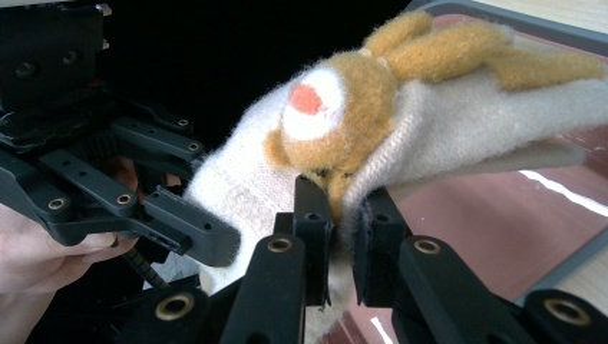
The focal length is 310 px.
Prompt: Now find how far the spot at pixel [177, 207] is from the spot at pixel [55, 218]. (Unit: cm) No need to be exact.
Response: 4 cm

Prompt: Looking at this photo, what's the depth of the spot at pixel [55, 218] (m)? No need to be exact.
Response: 0.11 m

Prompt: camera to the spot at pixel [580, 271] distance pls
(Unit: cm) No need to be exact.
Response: 19 cm

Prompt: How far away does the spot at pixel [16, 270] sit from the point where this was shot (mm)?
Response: 167 mm

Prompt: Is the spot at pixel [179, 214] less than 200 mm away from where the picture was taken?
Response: Yep

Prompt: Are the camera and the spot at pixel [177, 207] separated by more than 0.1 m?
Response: Yep

